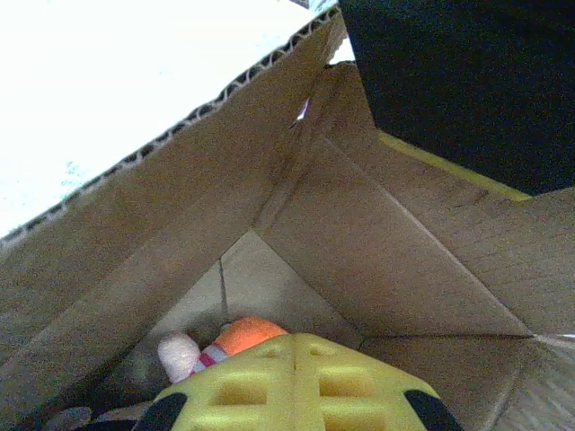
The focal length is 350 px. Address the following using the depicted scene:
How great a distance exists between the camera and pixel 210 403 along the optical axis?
0.205ft

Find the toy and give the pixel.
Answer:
(238, 337)

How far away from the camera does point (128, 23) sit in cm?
37.3

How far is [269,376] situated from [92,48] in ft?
1.25

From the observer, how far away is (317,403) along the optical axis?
0.201 ft

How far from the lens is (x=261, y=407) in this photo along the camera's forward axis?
6.1 cm

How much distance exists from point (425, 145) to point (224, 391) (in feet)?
0.22

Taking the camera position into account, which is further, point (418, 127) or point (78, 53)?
point (78, 53)

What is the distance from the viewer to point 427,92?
0.203ft

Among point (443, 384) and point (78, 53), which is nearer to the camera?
point (443, 384)

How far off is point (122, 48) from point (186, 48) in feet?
0.25

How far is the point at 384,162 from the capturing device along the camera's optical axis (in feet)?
0.45

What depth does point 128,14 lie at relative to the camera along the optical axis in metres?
0.38

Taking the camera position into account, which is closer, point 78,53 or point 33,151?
point 33,151

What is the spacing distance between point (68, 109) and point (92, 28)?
10.2 cm

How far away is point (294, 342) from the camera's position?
8.3cm

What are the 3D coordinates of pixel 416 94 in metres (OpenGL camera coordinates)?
(0.023, 0.022, -0.064)

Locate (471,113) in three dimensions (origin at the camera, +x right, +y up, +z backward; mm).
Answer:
(32, 18, -61)
